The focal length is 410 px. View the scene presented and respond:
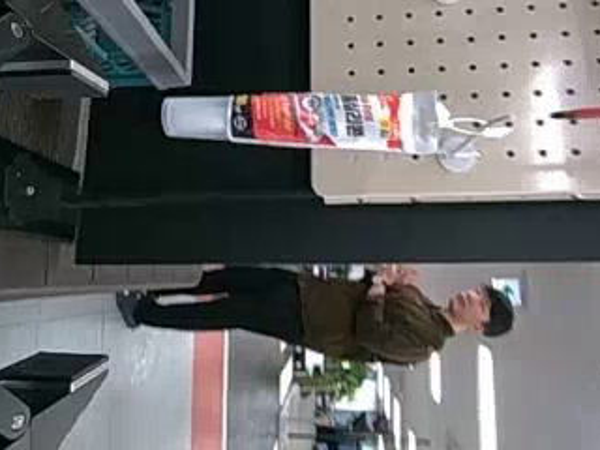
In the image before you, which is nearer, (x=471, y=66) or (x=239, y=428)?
(x=471, y=66)

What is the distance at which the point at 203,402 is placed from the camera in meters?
2.920

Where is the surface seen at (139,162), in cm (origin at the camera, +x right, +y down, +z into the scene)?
(-17.3, -6.8, 43.7)

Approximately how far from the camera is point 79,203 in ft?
1.386

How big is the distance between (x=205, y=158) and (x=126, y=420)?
80.89 inches

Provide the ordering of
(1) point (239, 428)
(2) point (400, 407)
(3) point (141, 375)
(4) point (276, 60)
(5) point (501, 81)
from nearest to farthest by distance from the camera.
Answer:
1. (5) point (501, 81)
2. (4) point (276, 60)
3. (3) point (141, 375)
4. (1) point (239, 428)
5. (2) point (400, 407)

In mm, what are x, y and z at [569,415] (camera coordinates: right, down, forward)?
(1807, 1281, 2741)

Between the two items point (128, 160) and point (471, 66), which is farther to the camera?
point (128, 160)

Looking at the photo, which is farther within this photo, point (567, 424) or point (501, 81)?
point (567, 424)

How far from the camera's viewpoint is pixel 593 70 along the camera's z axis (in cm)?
38.0

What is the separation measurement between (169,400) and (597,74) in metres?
2.679

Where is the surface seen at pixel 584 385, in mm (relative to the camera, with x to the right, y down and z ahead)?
(1907, 1078, 2741)

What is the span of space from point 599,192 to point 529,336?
293.4cm

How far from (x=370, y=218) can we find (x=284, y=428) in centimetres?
420.0

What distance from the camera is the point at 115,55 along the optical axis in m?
0.405

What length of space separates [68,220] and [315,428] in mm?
4127

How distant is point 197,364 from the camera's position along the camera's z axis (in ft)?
9.763

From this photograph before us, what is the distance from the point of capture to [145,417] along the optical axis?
86.48 inches

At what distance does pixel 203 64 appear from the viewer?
1.446ft

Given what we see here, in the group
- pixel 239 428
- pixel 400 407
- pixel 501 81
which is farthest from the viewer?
pixel 400 407

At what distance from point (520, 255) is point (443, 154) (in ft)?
0.418

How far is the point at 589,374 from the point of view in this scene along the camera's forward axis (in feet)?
8.988

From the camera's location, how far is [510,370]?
286.5 centimetres
